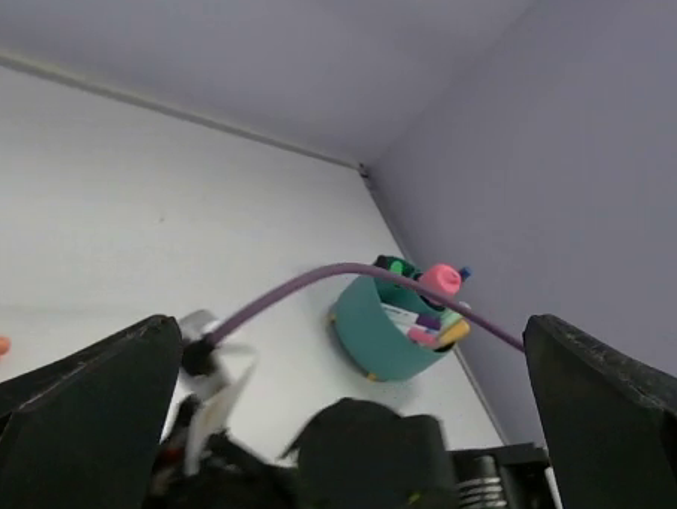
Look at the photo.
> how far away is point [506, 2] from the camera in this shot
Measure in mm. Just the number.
927
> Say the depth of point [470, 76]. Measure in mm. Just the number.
1014
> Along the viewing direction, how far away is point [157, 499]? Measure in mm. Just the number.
275
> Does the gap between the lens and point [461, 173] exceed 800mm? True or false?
True
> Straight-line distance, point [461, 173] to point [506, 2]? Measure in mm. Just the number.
284
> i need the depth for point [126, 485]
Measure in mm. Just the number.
121
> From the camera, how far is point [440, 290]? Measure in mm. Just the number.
689
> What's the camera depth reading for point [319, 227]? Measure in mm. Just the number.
872
